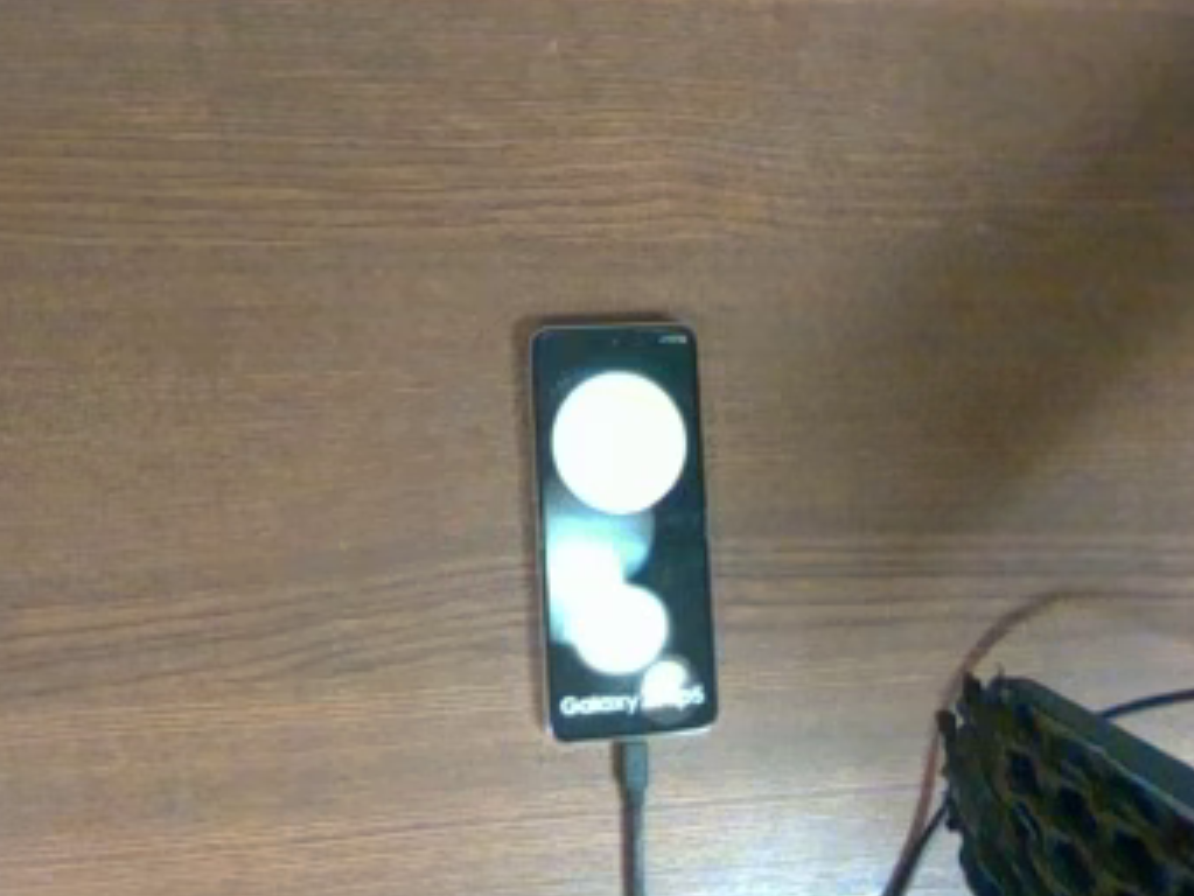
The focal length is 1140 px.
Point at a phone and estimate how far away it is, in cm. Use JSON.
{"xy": [611, 372], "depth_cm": 46.4}
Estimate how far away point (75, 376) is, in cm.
43.7
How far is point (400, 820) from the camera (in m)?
0.440
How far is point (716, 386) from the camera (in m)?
0.479
